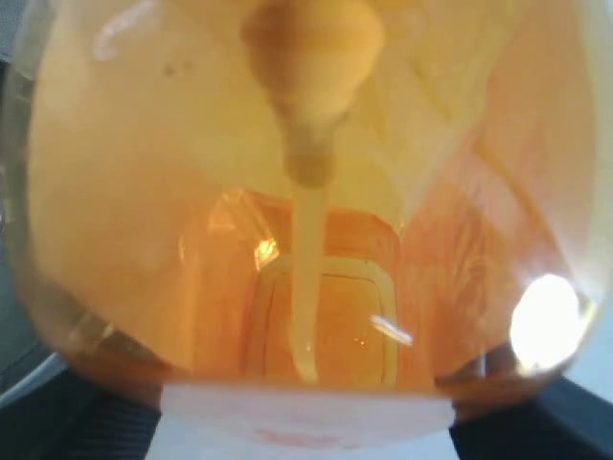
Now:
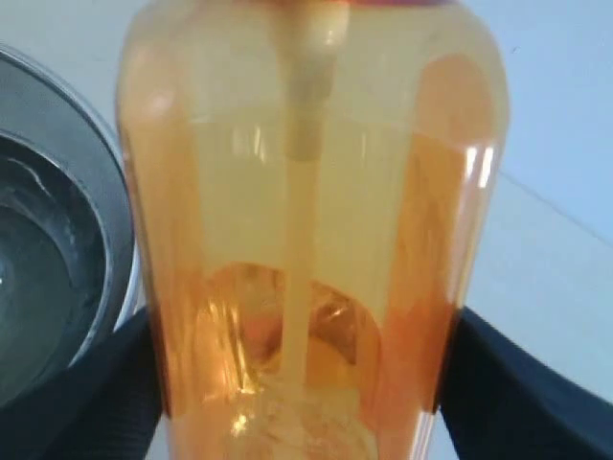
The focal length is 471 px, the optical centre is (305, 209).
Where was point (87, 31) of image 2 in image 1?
out of view
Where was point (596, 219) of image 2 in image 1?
out of view
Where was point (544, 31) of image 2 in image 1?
out of view
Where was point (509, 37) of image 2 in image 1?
out of view
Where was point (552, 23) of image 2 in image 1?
out of view
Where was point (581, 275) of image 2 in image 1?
out of view
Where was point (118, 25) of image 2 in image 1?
out of view
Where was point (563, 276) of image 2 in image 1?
out of view
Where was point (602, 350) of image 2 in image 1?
out of view
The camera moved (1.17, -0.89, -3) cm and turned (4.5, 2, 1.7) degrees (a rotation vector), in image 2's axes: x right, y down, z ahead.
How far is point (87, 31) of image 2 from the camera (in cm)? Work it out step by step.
In image 1: out of view, so can't triangulate
Depth: about 34.9 cm
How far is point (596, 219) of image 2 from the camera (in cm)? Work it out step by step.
In image 1: out of view, so can't triangulate
Depth: about 45.2 cm
